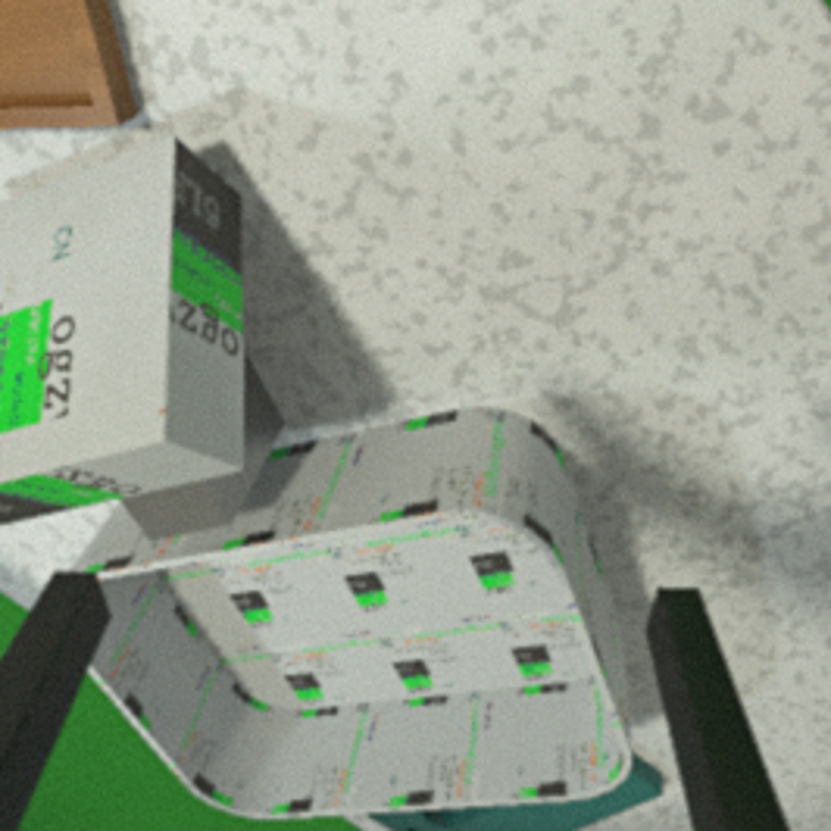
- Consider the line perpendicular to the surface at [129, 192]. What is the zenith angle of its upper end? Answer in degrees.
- ~53 degrees
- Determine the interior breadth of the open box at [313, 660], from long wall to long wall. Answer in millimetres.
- ~187mm
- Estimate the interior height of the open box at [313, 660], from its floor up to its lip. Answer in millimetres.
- ~66mm
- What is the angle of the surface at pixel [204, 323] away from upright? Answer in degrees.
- ~0 degrees
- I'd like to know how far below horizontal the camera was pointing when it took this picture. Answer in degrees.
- ~53 degrees
